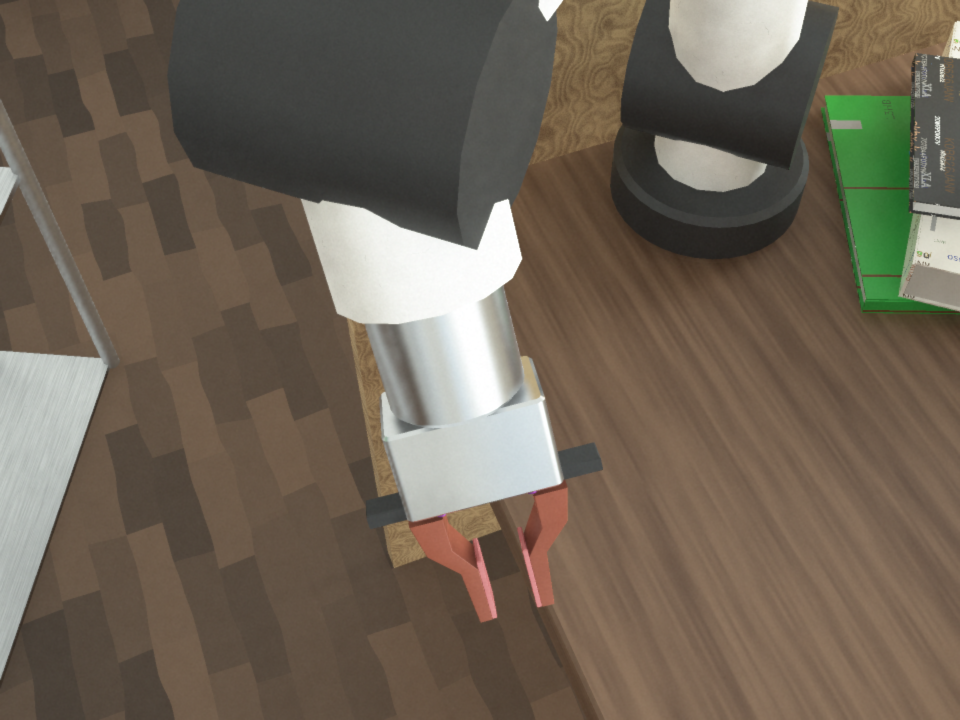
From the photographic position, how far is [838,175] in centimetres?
71.7

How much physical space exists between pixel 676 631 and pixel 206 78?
1.121ft

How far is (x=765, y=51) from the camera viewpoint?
57.0cm

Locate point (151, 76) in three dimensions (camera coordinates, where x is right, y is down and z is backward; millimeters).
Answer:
(-468, -404, -1675)

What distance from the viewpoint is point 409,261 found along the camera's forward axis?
1.199ft

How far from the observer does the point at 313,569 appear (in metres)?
1.228

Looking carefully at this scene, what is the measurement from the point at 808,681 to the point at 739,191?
0.899 feet

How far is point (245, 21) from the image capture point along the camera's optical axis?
0.336m

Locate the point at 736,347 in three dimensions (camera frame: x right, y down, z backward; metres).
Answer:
(0.141, -0.007, -0.645)

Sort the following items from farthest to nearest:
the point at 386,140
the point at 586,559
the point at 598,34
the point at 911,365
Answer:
the point at 598,34
the point at 911,365
the point at 586,559
the point at 386,140

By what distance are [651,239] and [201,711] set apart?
0.720 meters

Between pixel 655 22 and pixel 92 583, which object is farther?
pixel 92 583

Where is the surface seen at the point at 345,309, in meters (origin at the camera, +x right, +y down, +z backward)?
(-0.044, -0.017, -0.387)

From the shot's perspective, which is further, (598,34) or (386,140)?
(598,34)

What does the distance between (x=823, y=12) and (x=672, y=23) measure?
78 millimetres

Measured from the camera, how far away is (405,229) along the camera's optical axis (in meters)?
0.361

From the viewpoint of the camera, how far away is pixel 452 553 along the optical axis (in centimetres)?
44.3

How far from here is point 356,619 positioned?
1196mm

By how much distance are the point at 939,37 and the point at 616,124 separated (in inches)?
10.53

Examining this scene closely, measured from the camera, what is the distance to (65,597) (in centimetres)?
121.4

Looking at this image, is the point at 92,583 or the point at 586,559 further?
the point at 92,583

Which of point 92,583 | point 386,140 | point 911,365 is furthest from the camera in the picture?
point 92,583

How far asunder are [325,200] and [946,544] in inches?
14.75
